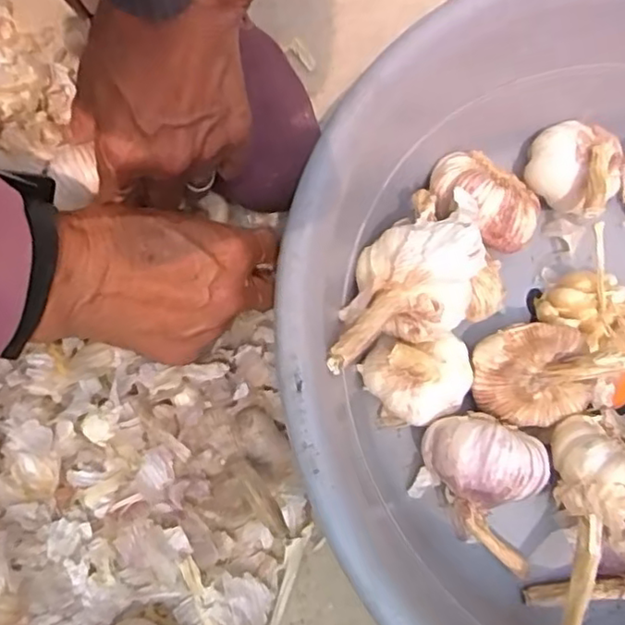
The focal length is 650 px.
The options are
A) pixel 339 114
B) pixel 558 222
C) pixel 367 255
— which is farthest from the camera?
pixel 558 222

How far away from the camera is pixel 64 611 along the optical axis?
12.93 inches

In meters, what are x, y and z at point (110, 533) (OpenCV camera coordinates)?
(-0.105, 0.115, 0.336)

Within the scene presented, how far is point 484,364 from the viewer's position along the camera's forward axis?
35.7cm

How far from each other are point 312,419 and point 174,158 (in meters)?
0.150

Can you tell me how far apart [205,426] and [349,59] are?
0.894 feet

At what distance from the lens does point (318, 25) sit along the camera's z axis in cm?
45.6

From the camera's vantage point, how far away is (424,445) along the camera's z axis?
0.345 meters

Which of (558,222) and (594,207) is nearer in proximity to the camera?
(594,207)

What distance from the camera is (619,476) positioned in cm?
31.3

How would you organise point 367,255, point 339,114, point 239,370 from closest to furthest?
point 339,114, point 367,255, point 239,370

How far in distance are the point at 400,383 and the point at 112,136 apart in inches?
7.52

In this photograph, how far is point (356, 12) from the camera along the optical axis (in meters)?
0.460

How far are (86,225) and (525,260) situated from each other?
0.264 metres

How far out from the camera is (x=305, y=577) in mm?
350

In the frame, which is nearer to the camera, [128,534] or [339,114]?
[339,114]

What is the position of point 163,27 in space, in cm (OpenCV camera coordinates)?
(-6.6, -12.6, 28.6)

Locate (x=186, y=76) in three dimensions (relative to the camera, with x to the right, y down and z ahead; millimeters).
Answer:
(-58, -109, 298)

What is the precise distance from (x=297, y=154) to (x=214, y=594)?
248 mm

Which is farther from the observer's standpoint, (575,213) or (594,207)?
(575,213)

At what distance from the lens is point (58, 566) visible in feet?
1.102

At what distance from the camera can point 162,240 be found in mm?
309

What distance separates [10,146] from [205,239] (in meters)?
0.147
